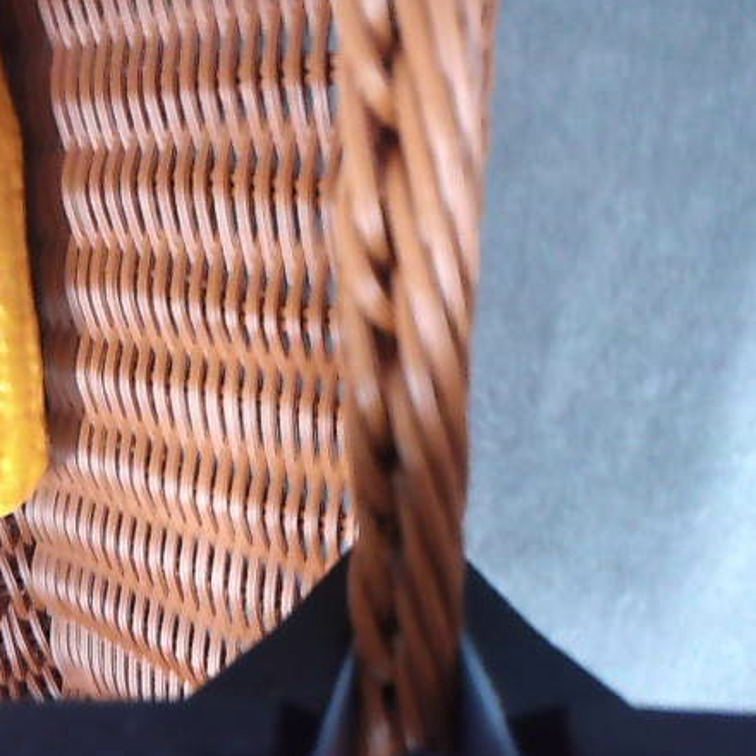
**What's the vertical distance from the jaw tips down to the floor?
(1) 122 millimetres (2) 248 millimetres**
(1) 122 millimetres

